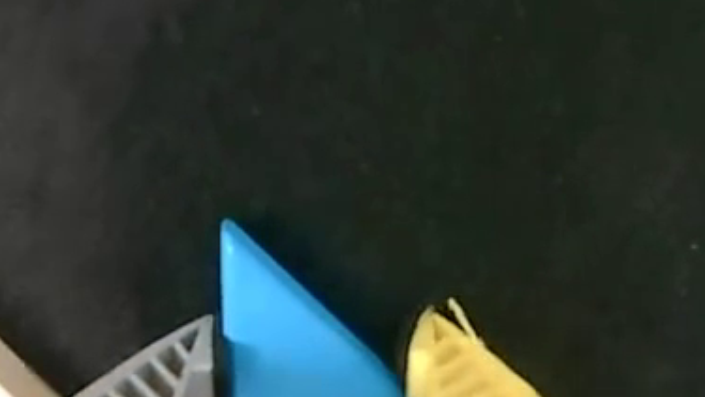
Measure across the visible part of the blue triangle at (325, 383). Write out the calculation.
Real span ≈ 2.2 cm
Edge pixels: (226, 387), (397, 381)
Span in the image = √((397 − 226)² + (387 − 381)²) = 171 px
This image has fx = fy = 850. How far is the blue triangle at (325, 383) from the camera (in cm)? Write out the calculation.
Depth = focal length × real span ÷ span in the image = 850 × 2.2 ÷ 171 = 10.9 cm
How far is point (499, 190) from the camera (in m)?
0.108
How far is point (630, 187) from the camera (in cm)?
10.8
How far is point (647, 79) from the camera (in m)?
0.105
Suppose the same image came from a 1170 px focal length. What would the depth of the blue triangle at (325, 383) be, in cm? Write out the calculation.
Depth = focal length × real span ÷ span in the image = 1170 × 2.2 ÷ 171 = 15.1 cm
